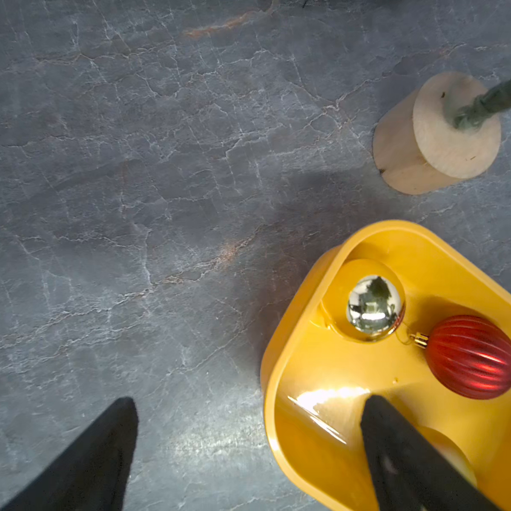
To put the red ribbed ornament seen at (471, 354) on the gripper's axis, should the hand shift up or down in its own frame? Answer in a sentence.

In the gripper's frame, the vertical direction toward the red ribbed ornament seen at (471, 354) is down.

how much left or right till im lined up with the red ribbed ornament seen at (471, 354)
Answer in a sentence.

I need to move sideways to line up with the red ribbed ornament seen at (471, 354), and the move is 6.1 in right.

